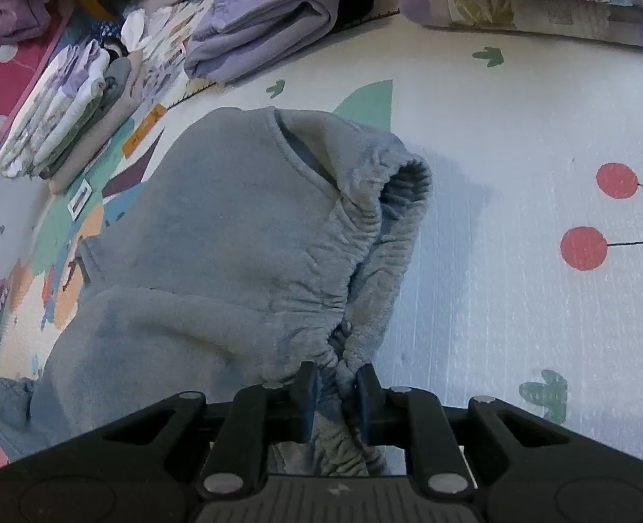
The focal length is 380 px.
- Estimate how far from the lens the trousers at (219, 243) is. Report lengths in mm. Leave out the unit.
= 205
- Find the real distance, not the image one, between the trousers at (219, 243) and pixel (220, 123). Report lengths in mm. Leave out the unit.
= 89
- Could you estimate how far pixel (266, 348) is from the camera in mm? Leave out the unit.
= 163
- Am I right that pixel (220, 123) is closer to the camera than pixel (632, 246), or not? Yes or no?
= no
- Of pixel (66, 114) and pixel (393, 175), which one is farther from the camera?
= pixel (66, 114)
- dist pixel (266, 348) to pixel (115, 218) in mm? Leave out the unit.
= 333
